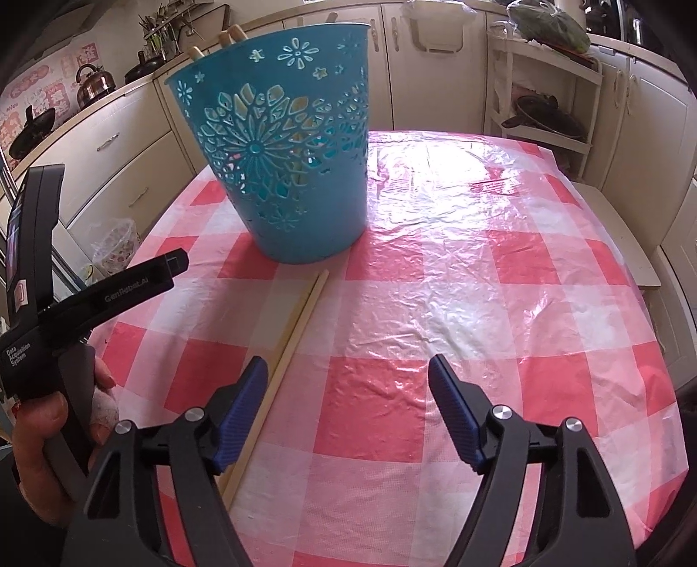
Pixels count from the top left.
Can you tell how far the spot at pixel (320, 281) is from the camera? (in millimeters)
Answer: Roughly 189 millimeters from the viewpoint.
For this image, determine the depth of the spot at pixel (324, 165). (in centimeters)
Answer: I'd estimate 14.0 centimeters.
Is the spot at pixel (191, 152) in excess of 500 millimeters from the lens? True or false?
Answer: True
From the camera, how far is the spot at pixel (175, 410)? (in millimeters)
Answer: Roughly 136 millimeters.
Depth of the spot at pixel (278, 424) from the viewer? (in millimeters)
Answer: It's about 130 millimeters away.
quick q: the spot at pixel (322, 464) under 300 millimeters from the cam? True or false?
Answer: True
